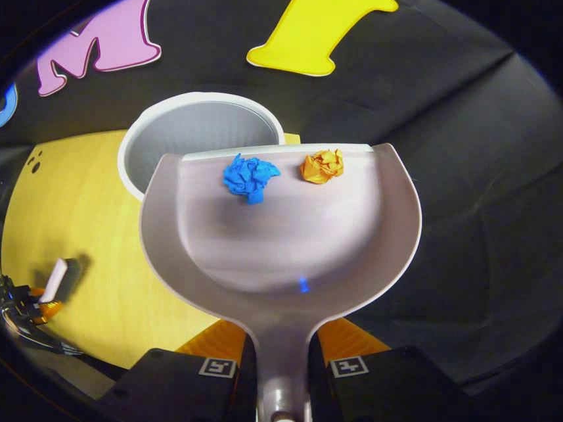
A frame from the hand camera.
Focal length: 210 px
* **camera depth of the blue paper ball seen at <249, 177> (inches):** 6
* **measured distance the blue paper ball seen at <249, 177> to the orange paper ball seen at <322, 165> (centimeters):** 6
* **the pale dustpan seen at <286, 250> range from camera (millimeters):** 162
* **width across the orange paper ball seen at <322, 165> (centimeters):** 4
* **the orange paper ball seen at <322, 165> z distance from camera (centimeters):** 16
